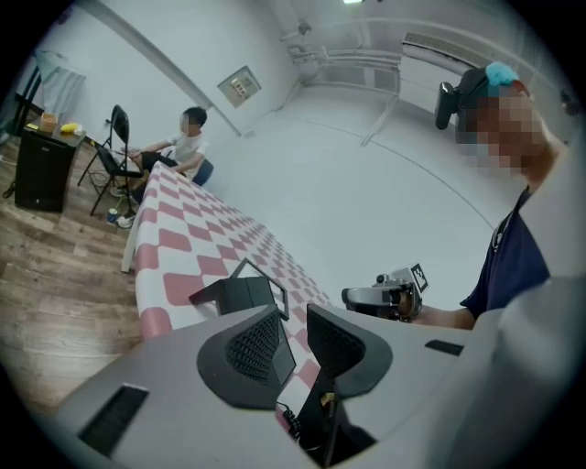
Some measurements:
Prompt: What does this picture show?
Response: A wide-angle view past a gripper's dark jaws shows a table with a red and white checked cloth, a person in a dark top wearing gear on their head at the right, and another person seated in the background.

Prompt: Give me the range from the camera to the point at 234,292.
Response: 0.18 metres

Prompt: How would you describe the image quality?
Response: It is evenly lit but a little soft, with strong fisheye distortion and dark corners.

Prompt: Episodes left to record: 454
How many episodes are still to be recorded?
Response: 454 episodes

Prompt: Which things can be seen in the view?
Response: Gripper jaws, a checked tablecloth, a dark framed object, folding chairs, two people, a wooden floor and white walls.

